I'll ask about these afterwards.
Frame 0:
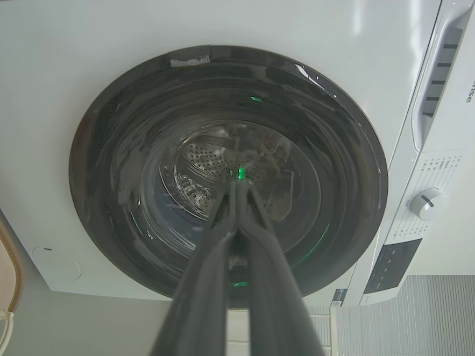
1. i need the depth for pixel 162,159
425mm
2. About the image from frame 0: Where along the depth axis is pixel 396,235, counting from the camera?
510mm
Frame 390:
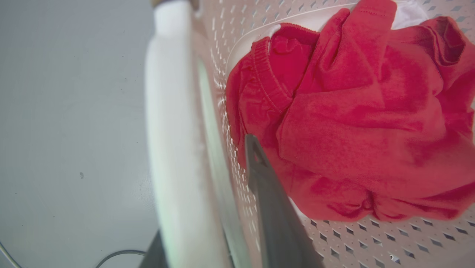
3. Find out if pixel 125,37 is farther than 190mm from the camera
yes
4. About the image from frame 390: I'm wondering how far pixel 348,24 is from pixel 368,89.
73mm
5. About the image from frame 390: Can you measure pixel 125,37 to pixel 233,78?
308mm
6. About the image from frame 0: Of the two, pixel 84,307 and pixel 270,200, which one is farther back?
pixel 84,307
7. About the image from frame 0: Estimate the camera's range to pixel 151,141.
381mm
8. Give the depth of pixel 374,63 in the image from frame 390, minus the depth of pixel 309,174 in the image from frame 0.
-244mm
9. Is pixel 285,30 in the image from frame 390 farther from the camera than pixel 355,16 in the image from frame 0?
no
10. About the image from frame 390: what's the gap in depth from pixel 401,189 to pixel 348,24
38mm
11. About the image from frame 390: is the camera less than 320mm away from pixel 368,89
yes
